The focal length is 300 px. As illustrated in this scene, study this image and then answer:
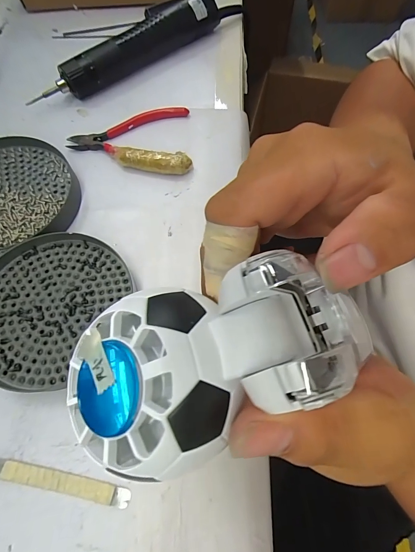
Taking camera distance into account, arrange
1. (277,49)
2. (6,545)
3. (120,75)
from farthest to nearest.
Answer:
(277,49) → (120,75) → (6,545)

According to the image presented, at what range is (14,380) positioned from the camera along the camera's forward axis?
0.215m

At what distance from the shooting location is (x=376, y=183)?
0.344 ft

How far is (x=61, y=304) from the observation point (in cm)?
23.3

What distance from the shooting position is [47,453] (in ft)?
0.687

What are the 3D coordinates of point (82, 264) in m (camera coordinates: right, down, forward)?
(-0.098, -0.010, 0.243)

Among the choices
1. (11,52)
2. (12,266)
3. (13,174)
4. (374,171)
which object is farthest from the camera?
(11,52)

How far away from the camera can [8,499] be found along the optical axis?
202 mm

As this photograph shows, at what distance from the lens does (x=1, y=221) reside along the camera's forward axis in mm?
255

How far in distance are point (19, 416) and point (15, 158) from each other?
0.217 meters

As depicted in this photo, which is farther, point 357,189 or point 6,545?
point 6,545

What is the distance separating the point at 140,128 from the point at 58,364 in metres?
0.231

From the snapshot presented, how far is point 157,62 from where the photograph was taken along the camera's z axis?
1.082 feet

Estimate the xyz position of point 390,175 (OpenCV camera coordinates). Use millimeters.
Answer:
(68, -38, 103)

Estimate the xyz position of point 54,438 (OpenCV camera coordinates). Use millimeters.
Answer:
(-100, 106, 213)

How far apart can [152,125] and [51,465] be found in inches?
11.66

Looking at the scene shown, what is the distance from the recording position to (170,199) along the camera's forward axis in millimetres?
274

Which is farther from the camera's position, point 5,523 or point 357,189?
point 5,523

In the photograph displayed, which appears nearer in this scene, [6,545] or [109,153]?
[6,545]

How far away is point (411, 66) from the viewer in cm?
23.0

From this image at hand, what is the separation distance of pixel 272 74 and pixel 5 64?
815 mm

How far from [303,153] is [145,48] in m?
0.319

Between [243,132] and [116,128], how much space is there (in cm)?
12.9
